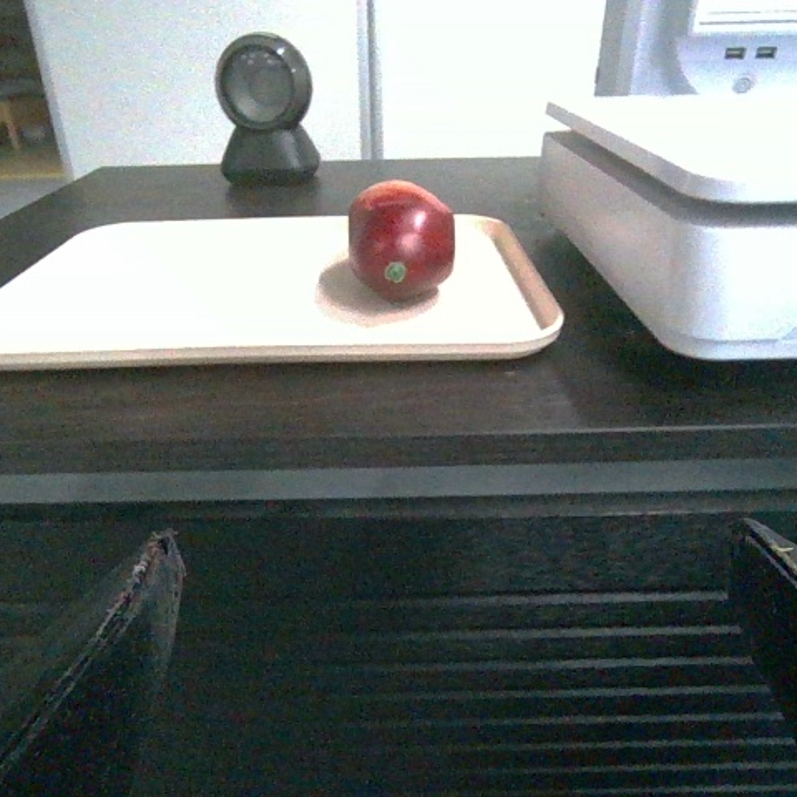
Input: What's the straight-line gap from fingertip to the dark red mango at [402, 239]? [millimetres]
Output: roughly 275 millimetres
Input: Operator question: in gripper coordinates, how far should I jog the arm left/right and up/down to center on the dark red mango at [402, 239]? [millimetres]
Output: left 1 millimetre; down 30 millimetres
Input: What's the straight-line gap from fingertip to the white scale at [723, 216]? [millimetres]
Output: roughly 221 millimetres
